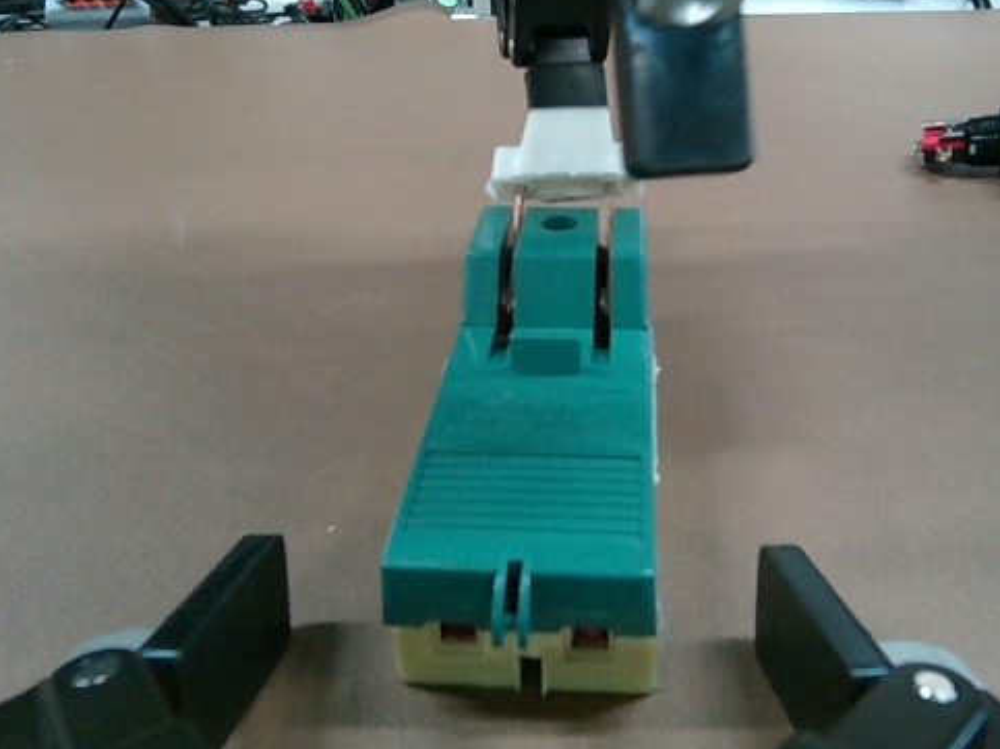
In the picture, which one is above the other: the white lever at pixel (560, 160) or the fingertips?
The white lever at pixel (560, 160) appears above the fingertips in the picture.
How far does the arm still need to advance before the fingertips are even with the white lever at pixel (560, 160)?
Close to 5.2 centimetres.
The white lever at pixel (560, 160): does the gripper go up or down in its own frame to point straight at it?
Move up.
